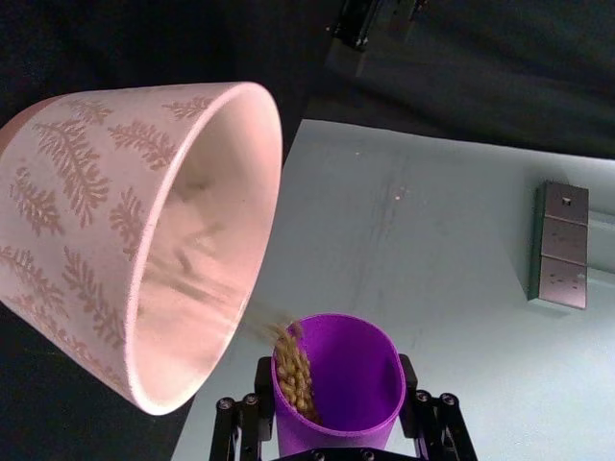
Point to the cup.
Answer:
(338, 382)

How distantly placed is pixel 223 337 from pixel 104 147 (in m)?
0.119

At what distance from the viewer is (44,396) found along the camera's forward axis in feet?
0.641

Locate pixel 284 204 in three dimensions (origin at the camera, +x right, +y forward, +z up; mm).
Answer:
(-48, 831, 59)

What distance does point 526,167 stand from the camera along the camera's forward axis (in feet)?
2.757

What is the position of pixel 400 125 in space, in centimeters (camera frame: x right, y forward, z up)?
(19.6, 79.2, 22.2)

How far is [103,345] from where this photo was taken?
0.345 ft

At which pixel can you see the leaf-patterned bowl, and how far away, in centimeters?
(145,236), 9.6 centimeters

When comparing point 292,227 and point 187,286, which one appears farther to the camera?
point 292,227

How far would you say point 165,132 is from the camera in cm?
10.6

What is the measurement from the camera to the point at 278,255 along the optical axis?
0.785 metres

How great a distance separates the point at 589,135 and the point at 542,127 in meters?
0.091

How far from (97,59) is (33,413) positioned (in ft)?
0.583

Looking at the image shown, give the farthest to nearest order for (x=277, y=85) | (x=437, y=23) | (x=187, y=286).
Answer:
(x=437, y=23)
(x=277, y=85)
(x=187, y=286)

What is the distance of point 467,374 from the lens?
0.687 m

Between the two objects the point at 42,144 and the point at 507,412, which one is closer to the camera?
the point at 42,144

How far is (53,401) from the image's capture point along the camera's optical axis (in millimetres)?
203

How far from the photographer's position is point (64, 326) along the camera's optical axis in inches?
4.42

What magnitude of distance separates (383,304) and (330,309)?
10.5cm
